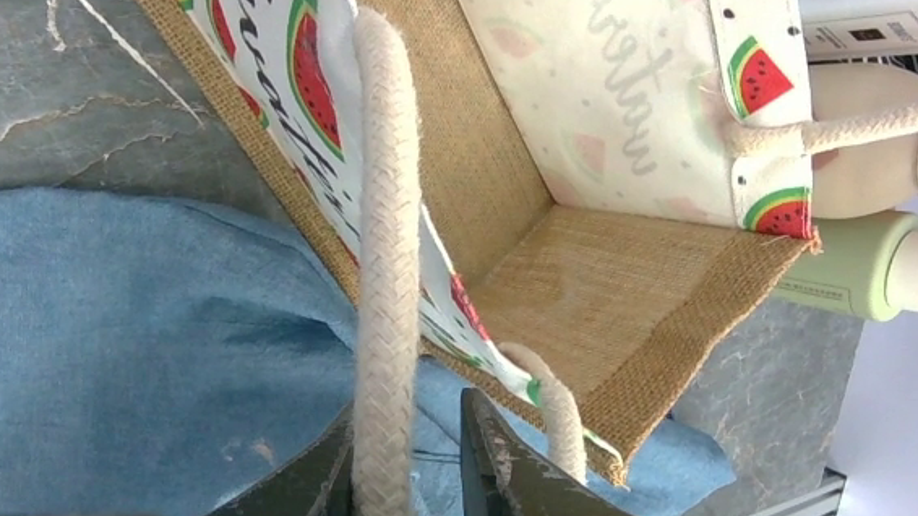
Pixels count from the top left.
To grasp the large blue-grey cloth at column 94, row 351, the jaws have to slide left.
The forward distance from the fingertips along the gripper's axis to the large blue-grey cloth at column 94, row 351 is seven centimetres.
